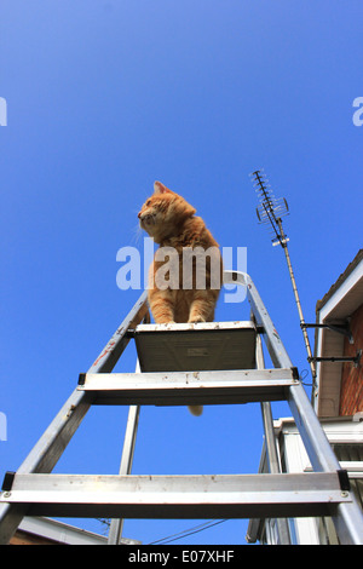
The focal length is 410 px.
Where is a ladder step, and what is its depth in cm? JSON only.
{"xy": [189, 388], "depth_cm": 65.0}
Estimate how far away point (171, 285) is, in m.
1.20
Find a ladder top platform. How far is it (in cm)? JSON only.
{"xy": [196, 346], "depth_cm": 92.8}
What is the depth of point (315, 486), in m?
0.48
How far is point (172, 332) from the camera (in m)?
0.89
